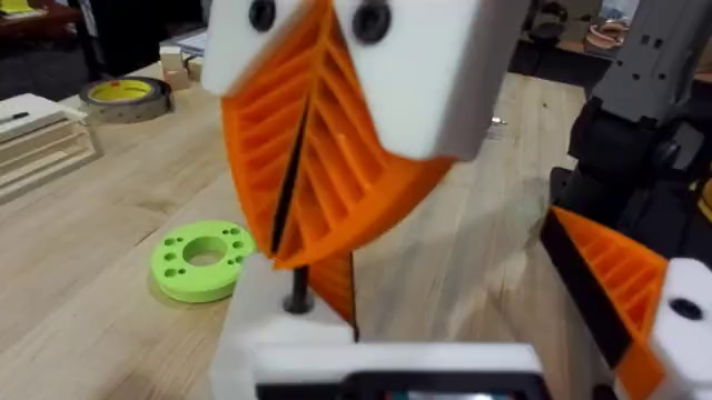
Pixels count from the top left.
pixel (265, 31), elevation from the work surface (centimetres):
25
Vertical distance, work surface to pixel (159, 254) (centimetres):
2
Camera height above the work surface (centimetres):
28
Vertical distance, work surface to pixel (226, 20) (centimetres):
25
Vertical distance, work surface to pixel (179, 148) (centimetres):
0
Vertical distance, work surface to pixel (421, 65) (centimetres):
26
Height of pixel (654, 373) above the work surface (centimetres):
17
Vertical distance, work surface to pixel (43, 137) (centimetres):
4
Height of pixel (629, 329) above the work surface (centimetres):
17
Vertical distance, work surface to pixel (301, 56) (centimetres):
25
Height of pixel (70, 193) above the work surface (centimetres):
0
